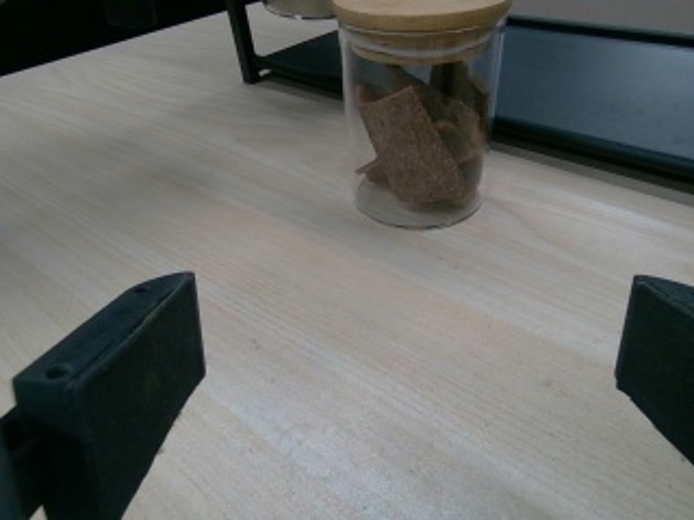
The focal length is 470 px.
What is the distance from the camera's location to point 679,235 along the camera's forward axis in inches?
7.61

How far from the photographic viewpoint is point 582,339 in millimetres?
156

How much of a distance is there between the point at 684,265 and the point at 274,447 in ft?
0.548

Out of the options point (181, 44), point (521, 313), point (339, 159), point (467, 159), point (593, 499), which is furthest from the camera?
point (181, 44)

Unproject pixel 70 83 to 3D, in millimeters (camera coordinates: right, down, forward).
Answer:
(-230, -147, 399)

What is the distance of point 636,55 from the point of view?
1.080ft

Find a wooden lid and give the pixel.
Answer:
(421, 16)

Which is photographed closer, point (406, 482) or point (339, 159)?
point (406, 482)

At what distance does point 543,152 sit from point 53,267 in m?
0.247

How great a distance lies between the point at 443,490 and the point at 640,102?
10.31 inches

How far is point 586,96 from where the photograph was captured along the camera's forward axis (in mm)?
283

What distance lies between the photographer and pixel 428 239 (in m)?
0.203

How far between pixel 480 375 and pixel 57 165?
0.878 feet

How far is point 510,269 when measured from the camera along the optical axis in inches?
7.27

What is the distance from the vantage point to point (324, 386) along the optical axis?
150mm

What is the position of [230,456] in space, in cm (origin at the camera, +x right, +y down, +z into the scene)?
(-3.3, 5.6, 13.4)

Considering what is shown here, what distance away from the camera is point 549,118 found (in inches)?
10.49

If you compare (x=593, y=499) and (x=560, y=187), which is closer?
(x=593, y=499)
